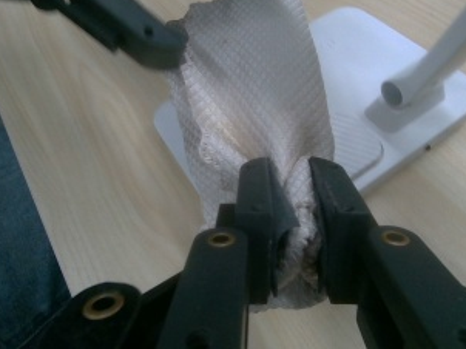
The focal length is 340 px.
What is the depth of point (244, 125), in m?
0.10
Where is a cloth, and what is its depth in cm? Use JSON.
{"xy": [246, 82], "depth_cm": 10.2}
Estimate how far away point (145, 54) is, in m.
0.12
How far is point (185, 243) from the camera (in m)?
0.18
